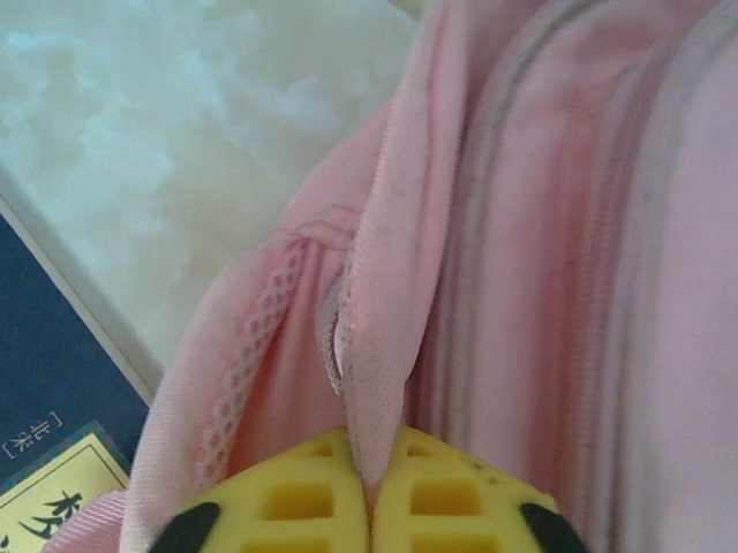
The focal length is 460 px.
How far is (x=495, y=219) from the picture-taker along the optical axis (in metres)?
0.105

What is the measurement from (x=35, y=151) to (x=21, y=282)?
0.040 metres

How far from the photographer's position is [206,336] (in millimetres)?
103

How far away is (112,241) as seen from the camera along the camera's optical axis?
0.445ft

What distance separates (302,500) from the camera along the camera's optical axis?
7.1cm

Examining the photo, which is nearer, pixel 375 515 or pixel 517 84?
pixel 375 515

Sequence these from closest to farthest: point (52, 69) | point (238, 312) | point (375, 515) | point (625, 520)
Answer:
point (375, 515)
point (625, 520)
point (238, 312)
point (52, 69)

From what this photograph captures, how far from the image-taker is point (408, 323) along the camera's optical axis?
84mm

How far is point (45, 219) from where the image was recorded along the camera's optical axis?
13.2 centimetres

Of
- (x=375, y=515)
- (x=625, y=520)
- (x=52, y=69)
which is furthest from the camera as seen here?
(x=52, y=69)

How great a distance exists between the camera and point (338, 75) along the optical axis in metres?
0.154

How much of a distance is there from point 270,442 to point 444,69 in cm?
9.7

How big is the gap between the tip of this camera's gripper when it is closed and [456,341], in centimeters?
3.0

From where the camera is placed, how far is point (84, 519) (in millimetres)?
111

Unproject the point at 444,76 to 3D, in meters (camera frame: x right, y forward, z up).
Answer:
(0.016, 0.099, 0.045)

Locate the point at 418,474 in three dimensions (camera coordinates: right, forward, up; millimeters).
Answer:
(8, 72, -31)

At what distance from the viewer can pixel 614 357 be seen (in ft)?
0.298

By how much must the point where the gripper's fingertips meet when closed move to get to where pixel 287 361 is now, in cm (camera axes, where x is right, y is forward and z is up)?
(-2.2, 2.3, 1.5)

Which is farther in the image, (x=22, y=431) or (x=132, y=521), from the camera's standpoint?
(x=22, y=431)

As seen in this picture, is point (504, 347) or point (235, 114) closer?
point (504, 347)

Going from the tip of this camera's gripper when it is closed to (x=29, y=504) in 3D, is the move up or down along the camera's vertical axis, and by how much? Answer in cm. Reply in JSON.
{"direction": "down", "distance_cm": 2.3}

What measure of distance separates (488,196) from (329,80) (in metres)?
0.080

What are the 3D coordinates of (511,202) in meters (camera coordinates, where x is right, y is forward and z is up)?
(0.033, 0.106, 0.019)

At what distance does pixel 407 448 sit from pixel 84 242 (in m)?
0.114

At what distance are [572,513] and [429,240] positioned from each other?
64mm

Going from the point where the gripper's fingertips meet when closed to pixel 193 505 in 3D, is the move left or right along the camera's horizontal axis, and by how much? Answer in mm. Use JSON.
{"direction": "left", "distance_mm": 26}

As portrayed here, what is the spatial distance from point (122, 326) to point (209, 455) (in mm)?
58
